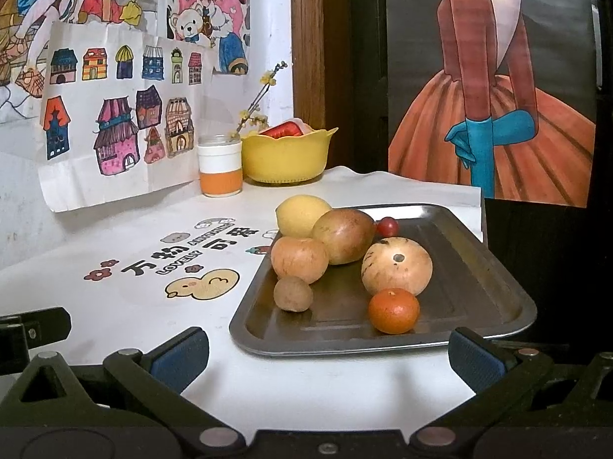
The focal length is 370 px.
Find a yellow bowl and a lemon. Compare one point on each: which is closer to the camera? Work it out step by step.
Yellow bowl: pixel (287, 159), depth ≈ 67.3 cm
Lemon: pixel (300, 211), depth ≈ 37.6 cm
Depths: 37.6 < 67.3
Answer: lemon
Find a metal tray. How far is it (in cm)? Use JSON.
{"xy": [471, 292], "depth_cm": 27.6}
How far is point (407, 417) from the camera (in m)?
0.17
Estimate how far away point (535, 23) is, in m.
0.76
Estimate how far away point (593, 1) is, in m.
0.67
